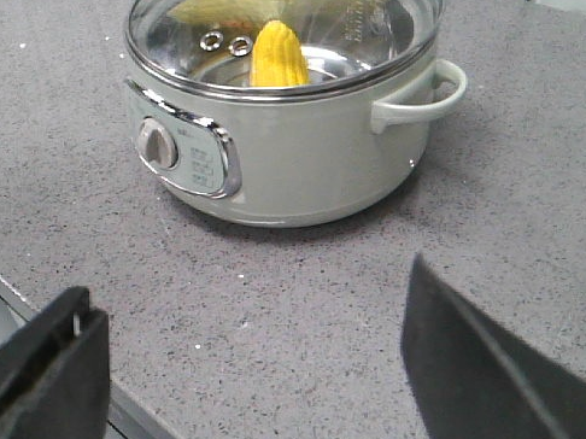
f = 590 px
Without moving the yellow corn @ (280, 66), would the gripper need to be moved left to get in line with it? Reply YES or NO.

NO

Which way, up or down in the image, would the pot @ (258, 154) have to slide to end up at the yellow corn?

up

